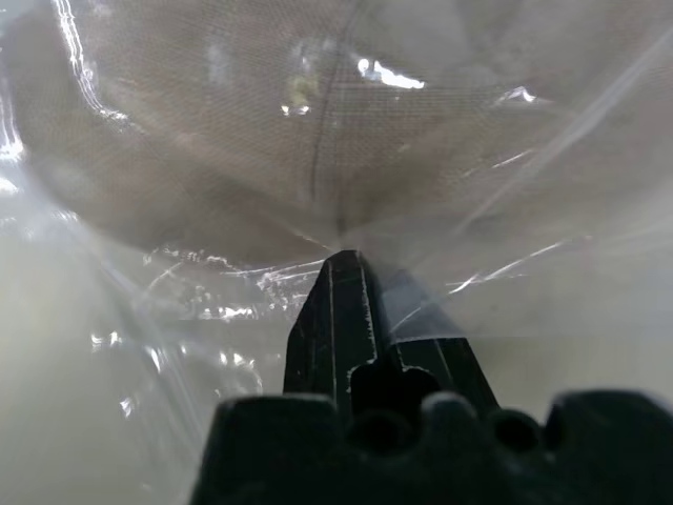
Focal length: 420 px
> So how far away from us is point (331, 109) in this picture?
roughly 8.6 cm
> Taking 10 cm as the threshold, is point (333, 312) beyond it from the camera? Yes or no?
no
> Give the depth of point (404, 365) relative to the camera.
roughly 6.4 cm
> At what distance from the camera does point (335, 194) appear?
roughly 9.5 cm
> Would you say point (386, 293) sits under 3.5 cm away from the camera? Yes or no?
no
